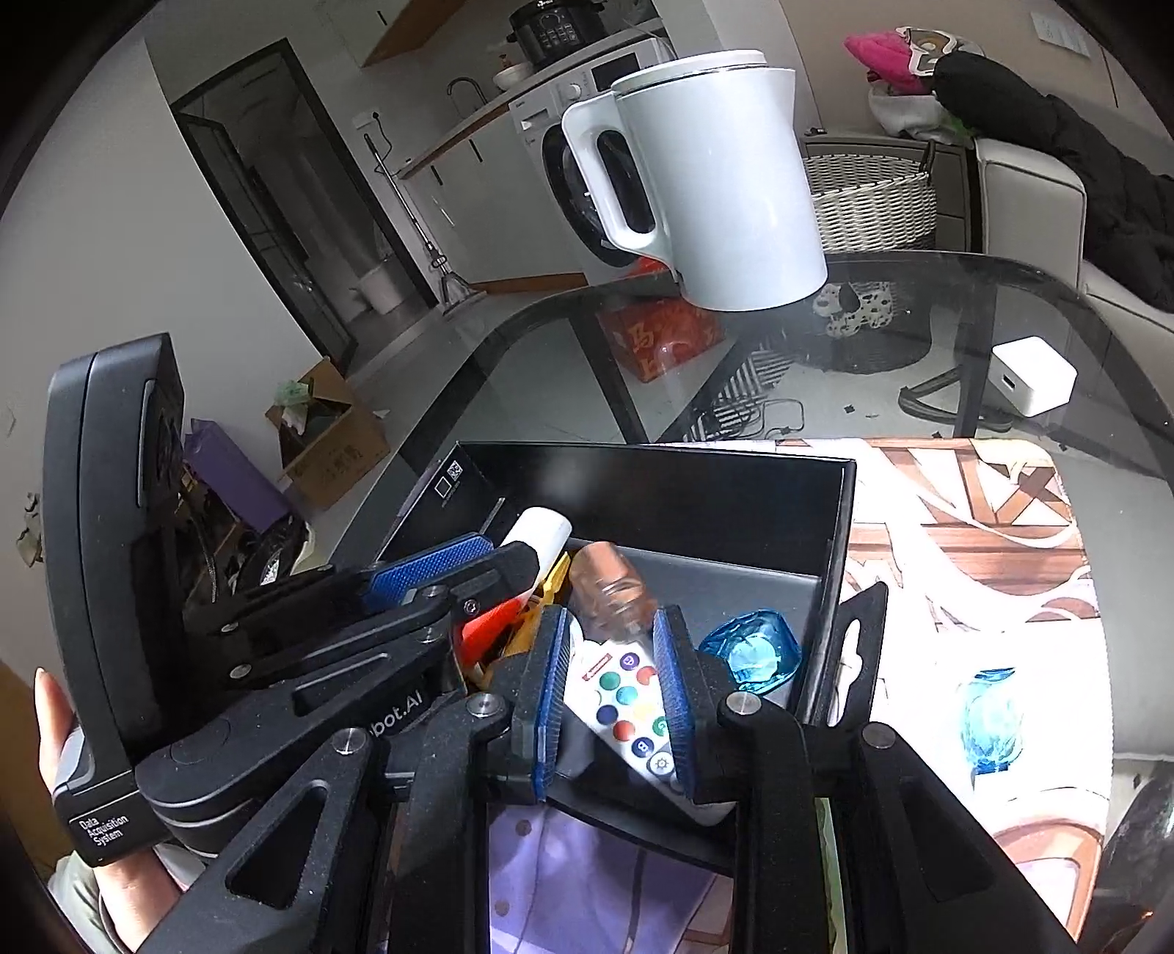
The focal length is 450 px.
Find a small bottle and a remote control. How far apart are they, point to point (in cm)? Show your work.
Small bottle: at (613, 604), depth: about 16.6 cm
Remote control: at (613, 687), depth: about 16.7 cm
Difference across the image: about 3.4 cm
Depth difference = 16.7 - 16.6 = 0.1 cm
Total distance = sqrt(difference across the image^2 + depth difference^2) = sqrt(3.4^2 + 0.1^2) = 3.4 cm
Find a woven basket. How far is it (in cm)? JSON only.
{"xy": [874, 203], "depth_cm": 54.3}
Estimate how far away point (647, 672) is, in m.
0.167
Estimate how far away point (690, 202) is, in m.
0.288
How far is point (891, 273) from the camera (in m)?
0.312
